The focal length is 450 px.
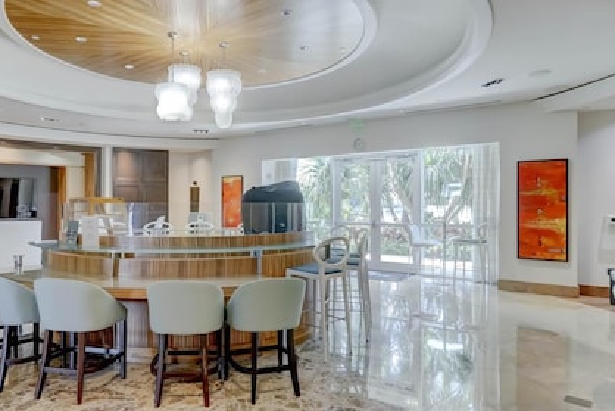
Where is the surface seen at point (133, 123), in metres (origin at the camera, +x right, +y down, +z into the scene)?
(-3.20, -1.51, 7.80)

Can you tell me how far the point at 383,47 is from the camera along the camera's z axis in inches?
182

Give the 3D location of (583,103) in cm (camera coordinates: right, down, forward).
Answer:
(362, -136, 640)

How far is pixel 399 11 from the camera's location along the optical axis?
3764 mm

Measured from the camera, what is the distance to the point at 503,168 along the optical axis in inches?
288

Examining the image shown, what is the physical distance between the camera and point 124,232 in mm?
4748

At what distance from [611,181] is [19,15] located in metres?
7.72

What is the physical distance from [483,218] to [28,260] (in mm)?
7603

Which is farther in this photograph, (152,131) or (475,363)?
(152,131)

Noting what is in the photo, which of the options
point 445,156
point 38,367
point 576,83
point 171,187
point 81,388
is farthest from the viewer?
point 171,187

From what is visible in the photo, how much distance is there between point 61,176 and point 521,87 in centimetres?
935

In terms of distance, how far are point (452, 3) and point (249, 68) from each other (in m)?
2.31

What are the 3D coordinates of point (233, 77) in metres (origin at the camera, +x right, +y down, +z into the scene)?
(-0.75, -1.27, 4.34)

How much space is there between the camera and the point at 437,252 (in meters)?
8.19

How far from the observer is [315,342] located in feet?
14.8

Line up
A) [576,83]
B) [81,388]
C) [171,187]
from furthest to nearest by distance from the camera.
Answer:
[171,187], [576,83], [81,388]

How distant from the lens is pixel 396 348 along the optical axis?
14.5ft

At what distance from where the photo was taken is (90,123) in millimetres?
7662

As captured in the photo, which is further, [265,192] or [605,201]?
[605,201]

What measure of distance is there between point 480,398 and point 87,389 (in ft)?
9.41

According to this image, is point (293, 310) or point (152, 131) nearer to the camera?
point (293, 310)

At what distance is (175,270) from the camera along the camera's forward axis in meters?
3.74

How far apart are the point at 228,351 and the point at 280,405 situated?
0.63 m
